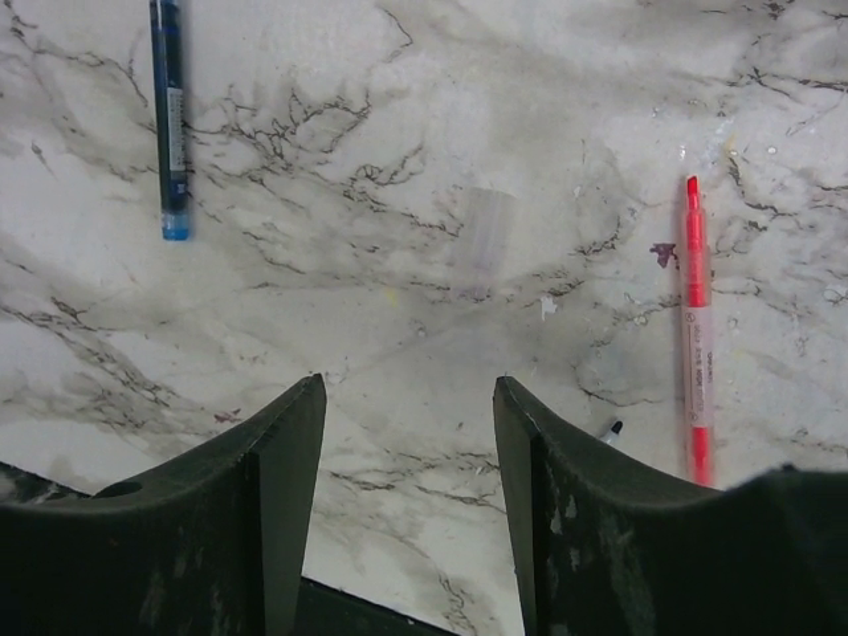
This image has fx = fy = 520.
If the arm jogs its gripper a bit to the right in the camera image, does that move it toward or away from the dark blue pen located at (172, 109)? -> away from
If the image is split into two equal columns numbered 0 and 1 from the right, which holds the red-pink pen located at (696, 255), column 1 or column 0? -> column 0
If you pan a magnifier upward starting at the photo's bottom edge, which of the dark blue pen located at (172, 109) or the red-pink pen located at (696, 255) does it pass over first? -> the red-pink pen
